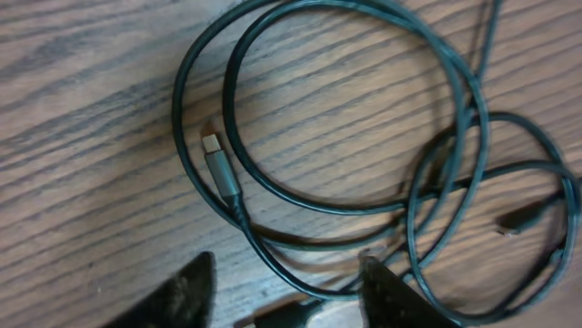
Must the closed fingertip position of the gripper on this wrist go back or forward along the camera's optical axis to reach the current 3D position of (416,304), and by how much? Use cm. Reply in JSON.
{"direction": "back", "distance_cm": 3.2}

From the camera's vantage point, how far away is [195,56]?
12.1 cm

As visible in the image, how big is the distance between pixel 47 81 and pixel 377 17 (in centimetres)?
14.1

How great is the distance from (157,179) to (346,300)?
4.80 inches

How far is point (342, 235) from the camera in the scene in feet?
0.53

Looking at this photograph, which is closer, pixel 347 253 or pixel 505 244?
pixel 347 253

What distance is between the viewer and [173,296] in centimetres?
6.5

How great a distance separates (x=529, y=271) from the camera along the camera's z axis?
0.669 ft

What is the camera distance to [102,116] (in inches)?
4.73

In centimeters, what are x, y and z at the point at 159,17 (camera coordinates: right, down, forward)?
(-5.3, -5.8, 11.6)

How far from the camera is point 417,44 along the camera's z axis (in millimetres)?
144

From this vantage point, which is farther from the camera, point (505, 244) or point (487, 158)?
point (505, 244)

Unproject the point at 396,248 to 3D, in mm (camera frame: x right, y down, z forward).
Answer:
(61, 49, 172)

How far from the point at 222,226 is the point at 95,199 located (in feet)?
0.18

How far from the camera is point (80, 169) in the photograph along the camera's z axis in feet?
0.40

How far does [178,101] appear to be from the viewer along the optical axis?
0.405ft

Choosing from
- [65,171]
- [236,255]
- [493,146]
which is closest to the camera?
[65,171]

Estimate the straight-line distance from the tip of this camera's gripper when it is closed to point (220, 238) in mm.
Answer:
61

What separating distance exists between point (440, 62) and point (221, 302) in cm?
16.8

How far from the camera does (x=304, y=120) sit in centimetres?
14.0

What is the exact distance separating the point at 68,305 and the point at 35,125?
8.4 cm

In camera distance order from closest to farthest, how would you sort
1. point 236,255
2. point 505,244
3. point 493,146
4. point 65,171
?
point 65,171 → point 236,255 → point 493,146 → point 505,244

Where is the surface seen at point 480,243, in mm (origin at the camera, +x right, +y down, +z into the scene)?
(120, 50, 187)

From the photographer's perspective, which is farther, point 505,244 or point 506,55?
point 505,244

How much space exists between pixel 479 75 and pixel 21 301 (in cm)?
24.5

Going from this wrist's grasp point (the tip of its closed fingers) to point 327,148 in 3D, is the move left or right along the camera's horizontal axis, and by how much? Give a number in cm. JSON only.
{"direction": "right", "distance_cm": 1.9}

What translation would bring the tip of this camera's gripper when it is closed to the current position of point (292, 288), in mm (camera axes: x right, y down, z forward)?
(1, 34, 67)
